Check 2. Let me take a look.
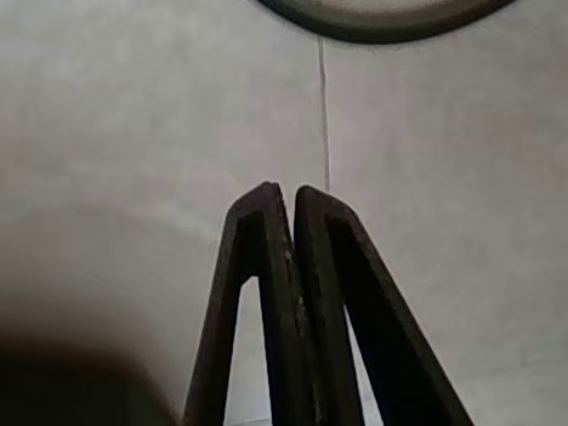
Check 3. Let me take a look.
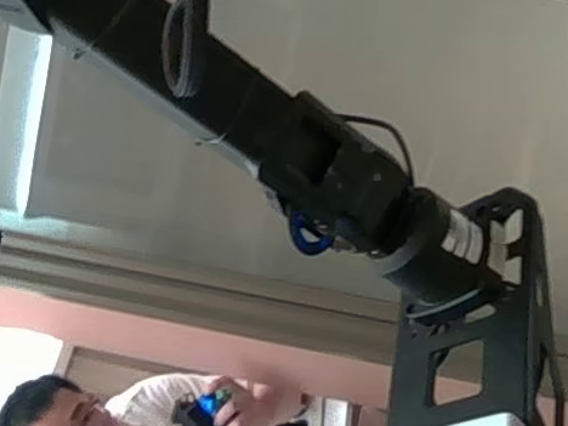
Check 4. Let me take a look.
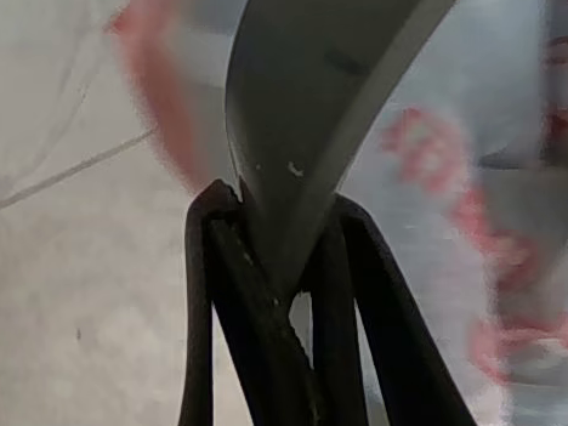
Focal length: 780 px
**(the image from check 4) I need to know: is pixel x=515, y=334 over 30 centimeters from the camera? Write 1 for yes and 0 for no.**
0

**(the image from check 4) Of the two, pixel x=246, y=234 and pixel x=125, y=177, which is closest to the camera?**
Pixel x=246, y=234

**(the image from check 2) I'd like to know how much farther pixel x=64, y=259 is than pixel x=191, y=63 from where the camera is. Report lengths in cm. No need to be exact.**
Approximately 8 centimeters

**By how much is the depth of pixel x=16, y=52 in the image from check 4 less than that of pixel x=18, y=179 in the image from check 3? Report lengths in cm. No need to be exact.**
84 centimeters

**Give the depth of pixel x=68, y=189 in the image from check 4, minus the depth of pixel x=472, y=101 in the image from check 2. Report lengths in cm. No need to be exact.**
-11 centimeters

